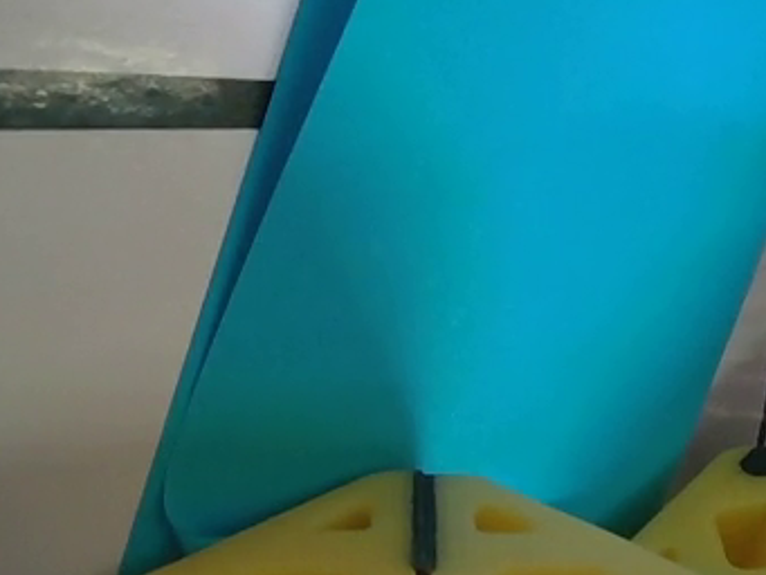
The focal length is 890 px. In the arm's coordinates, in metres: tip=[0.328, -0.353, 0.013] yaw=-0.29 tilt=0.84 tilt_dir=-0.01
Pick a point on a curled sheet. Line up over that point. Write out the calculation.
Curled sheet: pixel (573, 99)
Going straight down, the gripper lands at: (403, 505)
Offset right in the image ≈ 0.024 m
Offset up in the image ≈ 0.042 m
Image right, in the arm's axes = (cos(yaw), sin(yaw)) = (cos(-0.29), sin(-0.29)) = (0.958, -0.286)
Image up, in the arm's axes = (-sin(yaw), cos(yaw)) = (0.286, 0.958)
Move = offset right · image right + offset up · image up = 0.024 · (0.958, -0.286) + 0.042 · (0.286, 0.958) = (0.035, 0.033) m
Target = tip + move = (0.328, -0.353) + (0.035, 0.033) = (0.363, -0.320) m
Distance to move = √(0.035² + 0.033²) = 0.048 m
Lined up before moving (within 0.02 m)? 0.048 ≥ 0.02, so no
